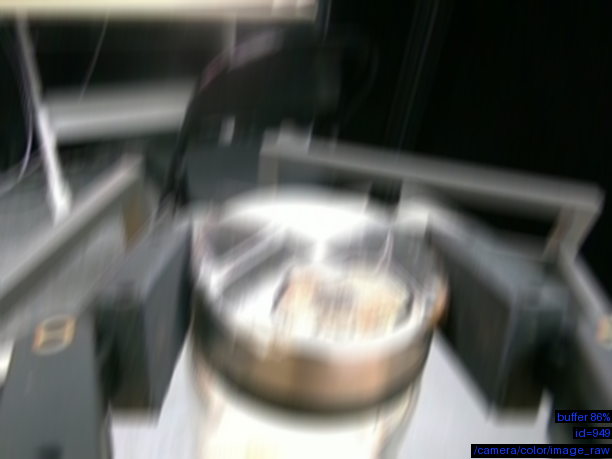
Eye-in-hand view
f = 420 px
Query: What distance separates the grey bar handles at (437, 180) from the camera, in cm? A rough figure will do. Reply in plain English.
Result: Close to 26 cm.
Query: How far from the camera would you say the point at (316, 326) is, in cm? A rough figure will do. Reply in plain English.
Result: It's roughly 7 cm from the lens.
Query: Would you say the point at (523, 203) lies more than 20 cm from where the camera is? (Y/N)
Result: Y
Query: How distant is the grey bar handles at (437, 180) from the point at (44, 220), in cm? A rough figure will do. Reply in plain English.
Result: It's about 177 cm.
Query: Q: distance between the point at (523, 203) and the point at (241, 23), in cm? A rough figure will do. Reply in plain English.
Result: Approximately 186 cm.
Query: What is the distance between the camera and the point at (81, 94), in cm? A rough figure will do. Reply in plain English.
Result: Around 170 cm.
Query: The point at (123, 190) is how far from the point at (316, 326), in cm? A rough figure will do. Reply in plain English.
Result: roughly 16 cm
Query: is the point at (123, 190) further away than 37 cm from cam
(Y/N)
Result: N
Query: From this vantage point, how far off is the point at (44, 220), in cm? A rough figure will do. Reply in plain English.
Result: 161 cm, roughly.
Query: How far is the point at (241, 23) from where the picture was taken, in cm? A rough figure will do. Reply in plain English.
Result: Maybe 183 cm.
